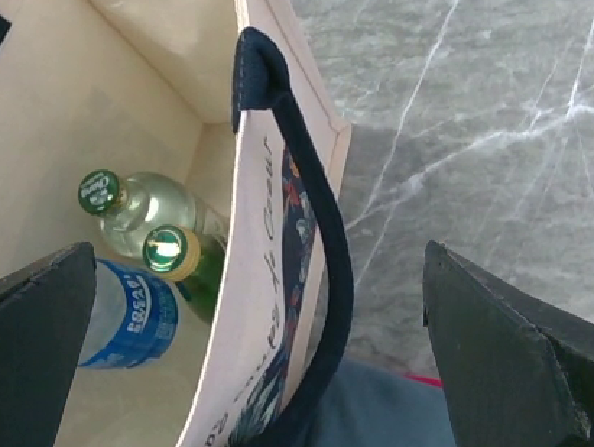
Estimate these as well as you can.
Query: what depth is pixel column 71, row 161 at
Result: 36.8 centimeters.
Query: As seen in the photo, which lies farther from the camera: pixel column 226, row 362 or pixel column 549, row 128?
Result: Pixel column 549, row 128.
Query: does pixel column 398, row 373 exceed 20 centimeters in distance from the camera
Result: Yes.
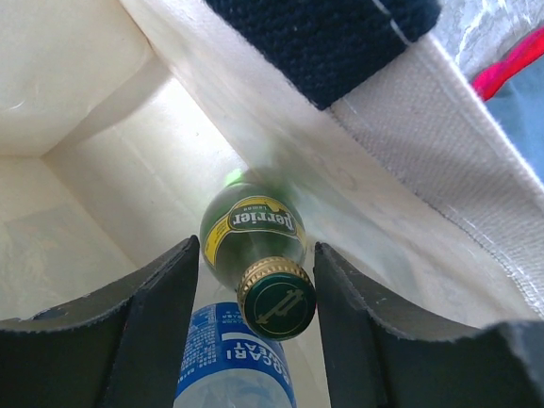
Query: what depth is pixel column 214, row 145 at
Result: 29.8 centimeters.
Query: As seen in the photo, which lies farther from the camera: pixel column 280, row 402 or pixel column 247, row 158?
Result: Pixel column 247, row 158.
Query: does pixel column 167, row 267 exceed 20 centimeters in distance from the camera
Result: No.
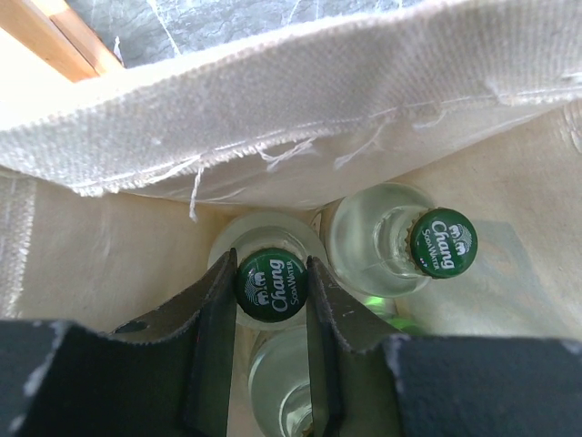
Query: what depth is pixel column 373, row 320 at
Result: 8.4 centimeters.
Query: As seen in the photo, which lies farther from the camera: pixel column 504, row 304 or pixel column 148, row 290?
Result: Pixel column 504, row 304.
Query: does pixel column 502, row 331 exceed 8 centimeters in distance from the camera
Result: Yes.
